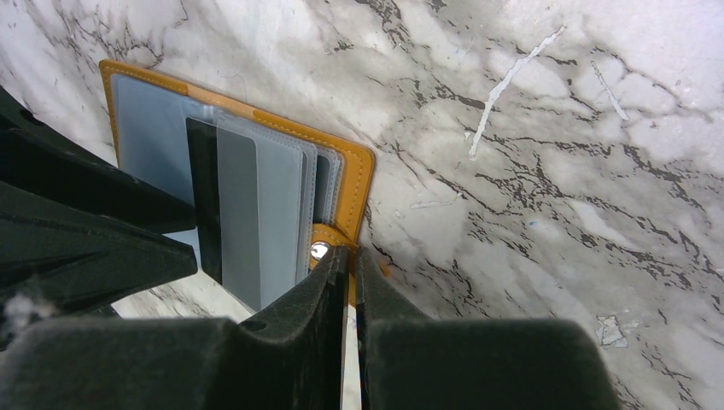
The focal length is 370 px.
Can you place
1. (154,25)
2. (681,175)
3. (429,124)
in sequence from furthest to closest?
1. (154,25)
2. (429,124)
3. (681,175)

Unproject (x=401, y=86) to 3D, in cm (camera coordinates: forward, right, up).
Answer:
(12.6, 1.3, 4.1)

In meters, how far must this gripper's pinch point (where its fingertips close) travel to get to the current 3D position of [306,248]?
0.020

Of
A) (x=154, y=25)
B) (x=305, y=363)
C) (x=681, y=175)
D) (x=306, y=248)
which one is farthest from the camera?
(x=154, y=25)

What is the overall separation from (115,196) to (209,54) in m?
0.079

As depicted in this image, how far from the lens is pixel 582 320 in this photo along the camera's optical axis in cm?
12.0

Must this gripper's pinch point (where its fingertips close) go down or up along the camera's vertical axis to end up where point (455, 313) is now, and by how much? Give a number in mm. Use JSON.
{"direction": "down", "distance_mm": 22}

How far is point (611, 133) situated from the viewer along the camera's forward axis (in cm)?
10.1

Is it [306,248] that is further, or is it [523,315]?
[306,248]

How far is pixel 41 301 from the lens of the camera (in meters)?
0.144

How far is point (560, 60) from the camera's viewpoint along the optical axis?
4.01 inches

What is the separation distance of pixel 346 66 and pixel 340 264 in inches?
2.79

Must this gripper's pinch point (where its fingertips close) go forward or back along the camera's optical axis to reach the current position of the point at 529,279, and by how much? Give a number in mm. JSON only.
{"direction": "back", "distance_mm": 25}

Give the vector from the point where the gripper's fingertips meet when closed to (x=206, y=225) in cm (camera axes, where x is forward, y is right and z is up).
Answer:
(3.6, -7.4, 1.0)

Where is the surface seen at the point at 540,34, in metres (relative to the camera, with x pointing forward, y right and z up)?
(0.102, 0.049, 0.048)

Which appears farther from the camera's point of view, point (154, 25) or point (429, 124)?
point (154, 25)

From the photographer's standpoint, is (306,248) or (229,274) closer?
(306,248)

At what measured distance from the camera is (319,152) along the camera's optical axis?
0.142 meters

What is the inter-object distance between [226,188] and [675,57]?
162 millimetres

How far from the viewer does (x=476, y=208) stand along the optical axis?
126 mm

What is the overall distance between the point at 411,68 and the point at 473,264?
0.071 meters

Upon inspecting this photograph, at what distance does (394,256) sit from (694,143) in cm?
9.8

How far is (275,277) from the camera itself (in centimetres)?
17.0

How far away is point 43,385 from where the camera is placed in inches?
1.20

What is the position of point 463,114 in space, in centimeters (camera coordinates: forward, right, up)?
(11.9, 3.2, 3.0)

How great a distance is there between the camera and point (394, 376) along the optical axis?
3.3cm

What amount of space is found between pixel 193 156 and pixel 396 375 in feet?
0.559
